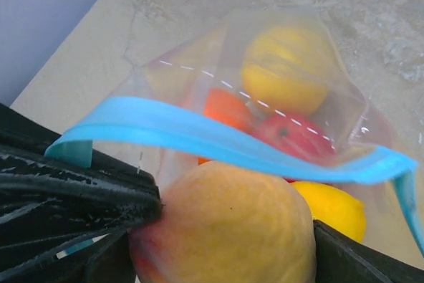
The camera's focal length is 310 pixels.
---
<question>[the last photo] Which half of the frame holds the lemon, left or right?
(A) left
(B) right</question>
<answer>B</answer>
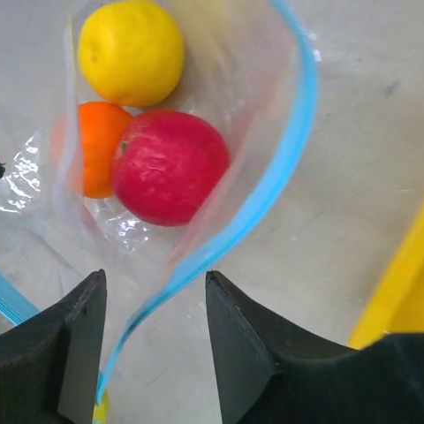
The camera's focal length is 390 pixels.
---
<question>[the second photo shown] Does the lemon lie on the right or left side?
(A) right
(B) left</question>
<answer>B</answer>
